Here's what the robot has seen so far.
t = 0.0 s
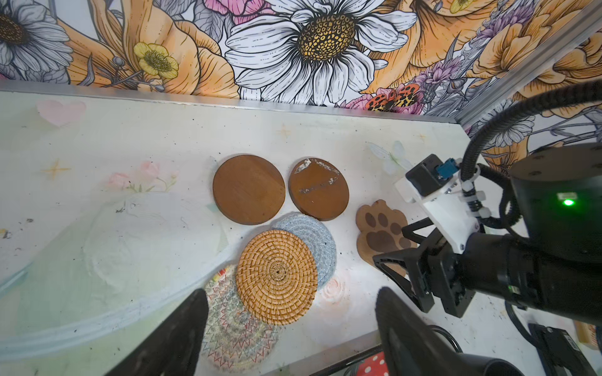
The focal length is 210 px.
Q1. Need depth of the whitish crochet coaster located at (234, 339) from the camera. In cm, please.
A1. around 23.7 centimetres

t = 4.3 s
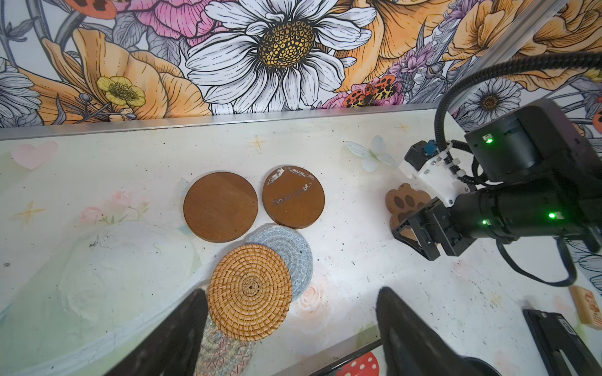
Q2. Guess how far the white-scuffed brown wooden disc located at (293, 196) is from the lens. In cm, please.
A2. around 36.3 centimetres

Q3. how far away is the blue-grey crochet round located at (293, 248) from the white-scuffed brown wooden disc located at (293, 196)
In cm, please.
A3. around 8.1 centimetres

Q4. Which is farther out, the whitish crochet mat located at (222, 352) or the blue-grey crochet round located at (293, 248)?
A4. the blue-grey crochet round

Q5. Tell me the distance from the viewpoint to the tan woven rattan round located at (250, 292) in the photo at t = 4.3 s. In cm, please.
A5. around 27.6 centimetres

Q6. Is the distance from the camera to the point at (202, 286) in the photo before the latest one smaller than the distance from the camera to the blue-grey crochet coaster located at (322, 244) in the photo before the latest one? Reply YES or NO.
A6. YES

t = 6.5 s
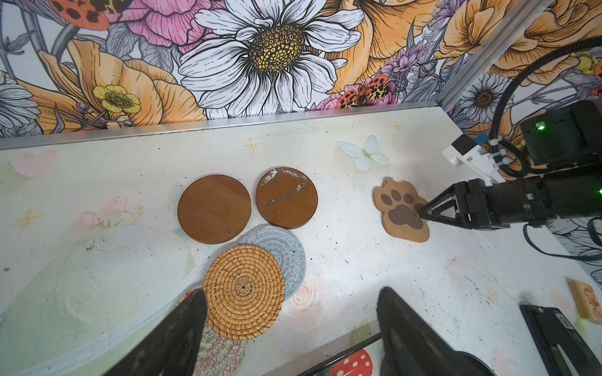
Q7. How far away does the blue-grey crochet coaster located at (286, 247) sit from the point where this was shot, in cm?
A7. around 32.8 centimetres

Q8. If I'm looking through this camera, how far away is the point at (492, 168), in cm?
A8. around 32.7 centimetres

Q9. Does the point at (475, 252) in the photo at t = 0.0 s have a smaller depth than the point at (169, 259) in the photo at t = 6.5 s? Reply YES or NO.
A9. YES

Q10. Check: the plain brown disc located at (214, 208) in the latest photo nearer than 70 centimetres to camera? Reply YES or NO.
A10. YES

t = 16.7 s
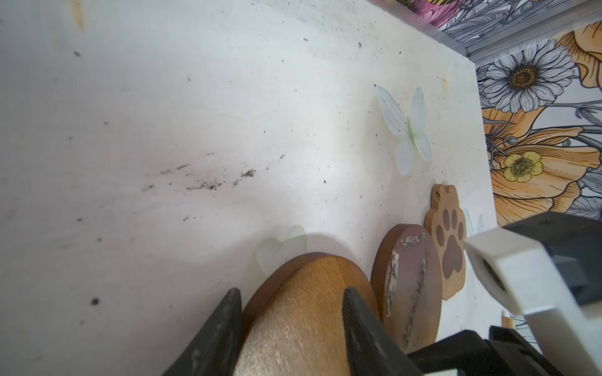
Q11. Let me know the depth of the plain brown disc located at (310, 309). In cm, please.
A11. around 10.9 centimetres

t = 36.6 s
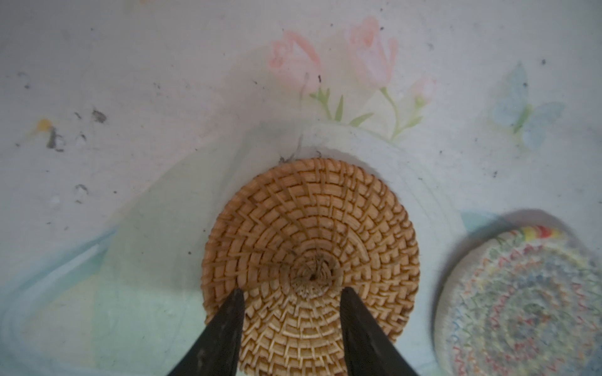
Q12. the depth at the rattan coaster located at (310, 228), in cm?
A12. around 9.9 centimetres

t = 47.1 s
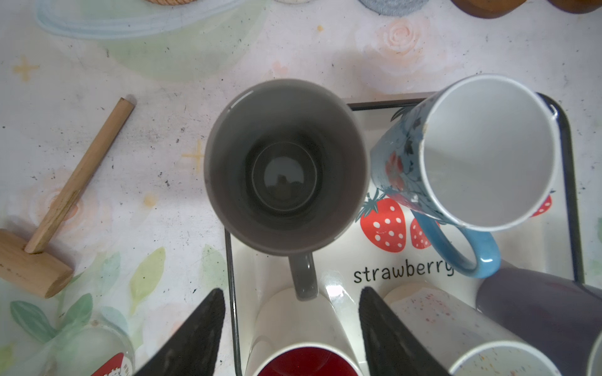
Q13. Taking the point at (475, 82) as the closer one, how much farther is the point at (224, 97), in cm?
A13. around 10.0 centimetres

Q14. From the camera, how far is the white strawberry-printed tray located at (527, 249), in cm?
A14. around 22.7 centimetres

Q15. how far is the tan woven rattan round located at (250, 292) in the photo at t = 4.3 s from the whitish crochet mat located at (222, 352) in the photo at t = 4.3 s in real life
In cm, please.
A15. around 6.5 centimetres

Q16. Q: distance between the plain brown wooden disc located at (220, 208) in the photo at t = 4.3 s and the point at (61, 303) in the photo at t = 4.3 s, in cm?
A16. around 19.7 centimetres

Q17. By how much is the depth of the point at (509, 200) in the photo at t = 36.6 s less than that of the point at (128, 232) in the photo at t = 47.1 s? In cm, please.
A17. 9.1 centimetres

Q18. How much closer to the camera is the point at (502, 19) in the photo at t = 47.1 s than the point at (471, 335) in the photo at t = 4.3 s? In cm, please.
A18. 8.6 centimetres

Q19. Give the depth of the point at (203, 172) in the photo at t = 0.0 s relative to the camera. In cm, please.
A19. around 32.4 centimetres

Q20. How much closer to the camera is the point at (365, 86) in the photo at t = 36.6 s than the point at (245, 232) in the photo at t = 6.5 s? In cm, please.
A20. 23.4 centimetres

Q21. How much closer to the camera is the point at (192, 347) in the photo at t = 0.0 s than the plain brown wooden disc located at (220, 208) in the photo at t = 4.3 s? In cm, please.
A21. 24.4 centimetres

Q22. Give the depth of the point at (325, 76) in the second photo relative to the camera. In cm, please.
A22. around 45.9 centimetres

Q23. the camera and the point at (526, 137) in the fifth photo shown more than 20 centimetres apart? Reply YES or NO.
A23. NO

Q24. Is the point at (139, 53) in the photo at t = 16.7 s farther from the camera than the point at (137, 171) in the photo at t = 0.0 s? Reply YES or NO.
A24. NO

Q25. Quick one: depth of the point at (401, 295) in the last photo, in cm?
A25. around 19.5 centimetres

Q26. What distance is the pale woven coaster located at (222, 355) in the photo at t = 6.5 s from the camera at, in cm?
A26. around 25.1 centimetres

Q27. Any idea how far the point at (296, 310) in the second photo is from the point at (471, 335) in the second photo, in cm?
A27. around 27.2 centimetres

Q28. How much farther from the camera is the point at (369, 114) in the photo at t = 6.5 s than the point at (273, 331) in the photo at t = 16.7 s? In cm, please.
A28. 45.7 centimetres

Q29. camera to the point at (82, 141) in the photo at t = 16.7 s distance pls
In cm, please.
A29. around 7.1 centimetres

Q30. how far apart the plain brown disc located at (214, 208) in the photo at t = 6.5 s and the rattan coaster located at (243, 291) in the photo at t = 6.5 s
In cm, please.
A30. around 12.5 centimetres

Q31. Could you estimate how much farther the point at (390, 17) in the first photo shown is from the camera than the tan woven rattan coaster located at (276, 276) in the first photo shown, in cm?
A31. around 10.1 centimetres

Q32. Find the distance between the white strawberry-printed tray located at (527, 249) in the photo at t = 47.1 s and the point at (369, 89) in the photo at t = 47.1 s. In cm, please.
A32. around 23.4 centimetres

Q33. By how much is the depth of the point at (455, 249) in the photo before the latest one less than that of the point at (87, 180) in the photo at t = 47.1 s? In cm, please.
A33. 8.6 centimetres

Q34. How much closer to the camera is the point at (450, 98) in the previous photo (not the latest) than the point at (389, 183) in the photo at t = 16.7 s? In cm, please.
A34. 8.2 centimetres

